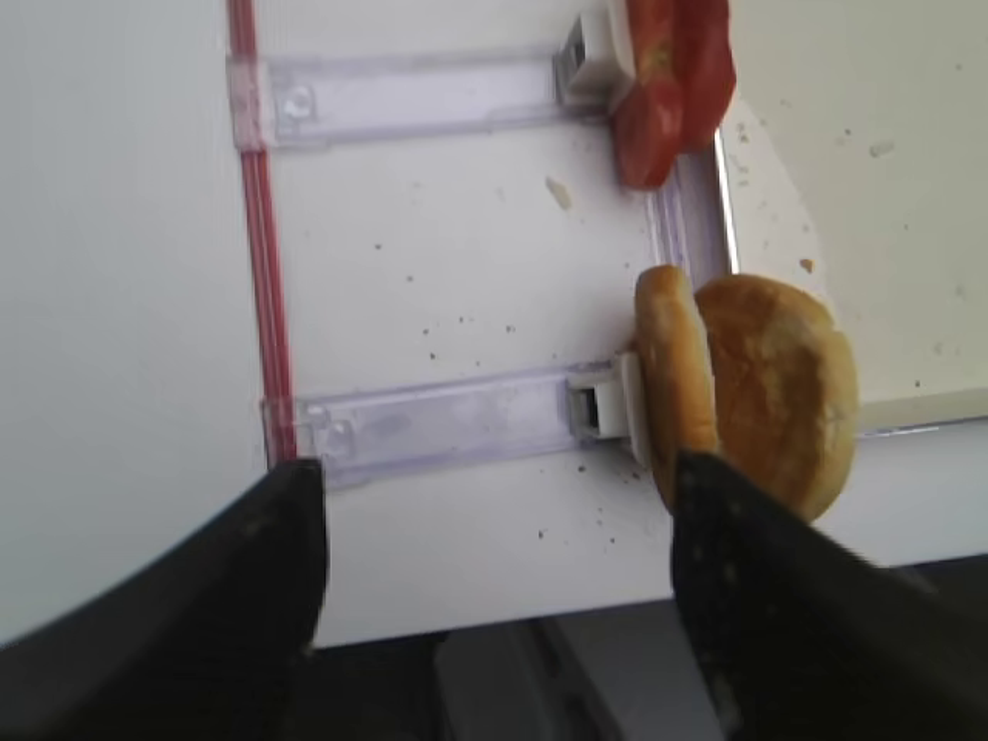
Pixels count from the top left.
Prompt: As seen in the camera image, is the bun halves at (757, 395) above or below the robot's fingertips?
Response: The bun halves at (757, 395) appears above the robot's fingertips in the camera image.

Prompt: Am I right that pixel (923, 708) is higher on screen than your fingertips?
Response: No.

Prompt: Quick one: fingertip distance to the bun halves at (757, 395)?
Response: Around 158 mm, I'd say.

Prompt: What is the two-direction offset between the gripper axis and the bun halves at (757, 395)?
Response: Go 87 mm to the right and 41 mm down.

